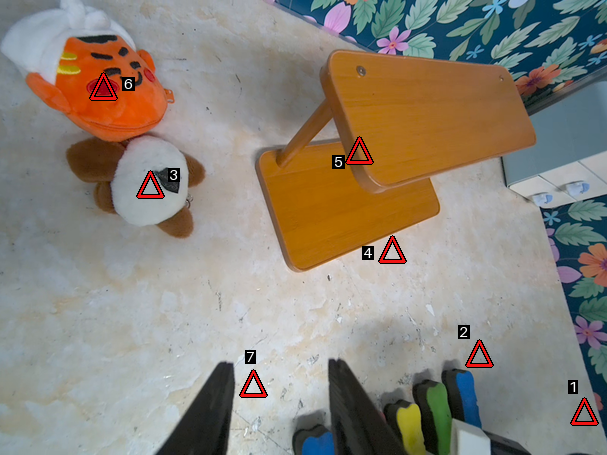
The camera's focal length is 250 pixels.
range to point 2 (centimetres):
41.7
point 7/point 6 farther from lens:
point 7
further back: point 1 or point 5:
point 1
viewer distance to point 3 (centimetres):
19.8
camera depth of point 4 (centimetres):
37.1
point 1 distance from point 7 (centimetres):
70.4
